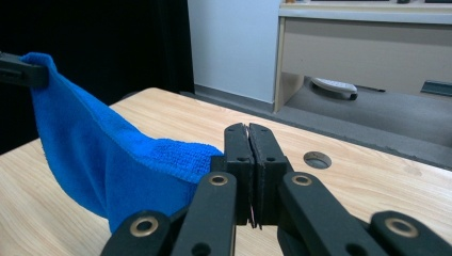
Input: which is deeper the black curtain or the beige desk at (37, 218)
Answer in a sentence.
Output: The black curtain is farther.
